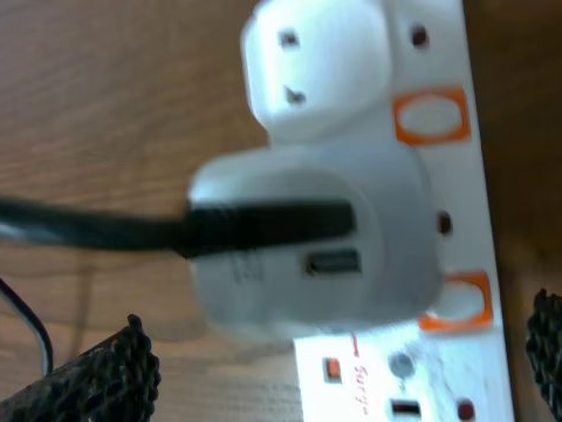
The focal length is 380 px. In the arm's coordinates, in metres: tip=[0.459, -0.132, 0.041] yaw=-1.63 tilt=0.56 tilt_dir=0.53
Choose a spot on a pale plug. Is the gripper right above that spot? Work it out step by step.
Pale plug: at (307, 300)
Where the gripper would land: (327, 349)
Gap right in the picture ≈ -0.002 m
Gap up in the picture ≈ 0.014 m
Picture right, in the arm's axes = (cos(yaw), sin(yaw)) = (cos(-1.63), sin(-1.63)) = (-0.059, -0.998)
Picture up, in the arm's axes = (-sin(yaw), cos(yaw)) = (0.998, -0.059)
Move = gap right · picture right + gap up · picture up = -0.002 · (-0.059, -0.998) + 0.014 · (0.998, -0.059) = (0.014, 0.001) m
Target = tip + move = (0.459, -0.132) + (0.014, 0.001) = (0.473, -0.131) m
Distance to move = √(0.014² + 0.001²) = 0.014 m
Lined up (within 0.02 m)? 0.014 < 0.02, so yes
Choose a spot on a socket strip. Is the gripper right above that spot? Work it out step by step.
Socket strip: at (454, 387)
Where the gripper would land: (327, 349)
Gap right in the picture ≈ 0.030 m
Gap up in the picture ≈ -0.016 m
Picture right, in the arm's axes = (cos(yaw), sin(yaw)) = (cos(-1.63), sin(-1.63)) = (-0.059, -0.998)
Picture up, in the arm's axes = (-sin(yaw), cos(yaw)) = (0.998, -0.059)
Move = gap right · picture right + gap up · picture up = 0.030 · (-0.059, -0.998) + (-0.016) · (0.998, -0.059) = (-0.018, -0.029) m
Target = tip + move = (0.459, -0.132) + (-0.018, -0.029) = (0.441, -0.161) m
Distance to move = √((-0.018)² + (-0.029)²) = 0.034 m
Lined up (within 0.02 m)? 0.034 ≥ 0.02, so no
